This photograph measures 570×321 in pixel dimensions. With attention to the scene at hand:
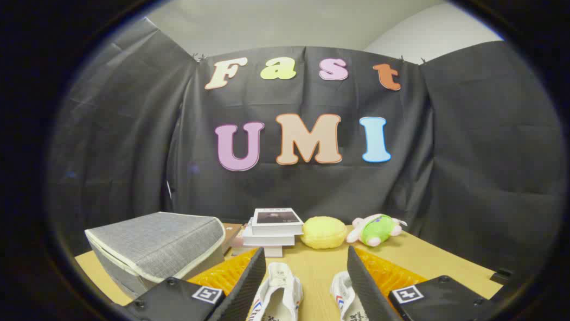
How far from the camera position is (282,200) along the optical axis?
1.00 m

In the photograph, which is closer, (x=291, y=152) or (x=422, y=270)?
(x=422, y=270)

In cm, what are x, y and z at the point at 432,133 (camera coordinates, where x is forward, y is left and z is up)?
(87.9, -96.4, 25.2)

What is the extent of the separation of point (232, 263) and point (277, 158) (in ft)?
3.04

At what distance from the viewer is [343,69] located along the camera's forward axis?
3.429ft

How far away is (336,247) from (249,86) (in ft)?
3.81

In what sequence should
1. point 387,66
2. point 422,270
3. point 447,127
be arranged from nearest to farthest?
point 422,270, point 447,127, point 387,66

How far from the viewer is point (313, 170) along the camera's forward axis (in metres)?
1.00

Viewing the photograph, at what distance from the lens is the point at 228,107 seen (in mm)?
1083

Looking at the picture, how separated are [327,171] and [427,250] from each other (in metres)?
0.71

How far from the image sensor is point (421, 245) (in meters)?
0.43

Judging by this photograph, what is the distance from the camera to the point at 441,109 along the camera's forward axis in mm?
790

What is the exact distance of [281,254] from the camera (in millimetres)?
478

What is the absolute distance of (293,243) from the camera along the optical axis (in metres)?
0.50

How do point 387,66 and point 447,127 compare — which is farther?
point 387,66

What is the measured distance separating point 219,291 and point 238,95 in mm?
1208

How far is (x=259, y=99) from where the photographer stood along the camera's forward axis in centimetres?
107.3

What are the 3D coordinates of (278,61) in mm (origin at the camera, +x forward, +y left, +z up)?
(1100, 79, 821)

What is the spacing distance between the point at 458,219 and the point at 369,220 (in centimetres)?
64.6

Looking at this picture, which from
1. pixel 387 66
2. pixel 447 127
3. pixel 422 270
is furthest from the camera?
pixel 387 66

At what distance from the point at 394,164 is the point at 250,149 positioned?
0.87 meters

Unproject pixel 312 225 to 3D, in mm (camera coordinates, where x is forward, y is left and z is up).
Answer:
(559, -88, -250)
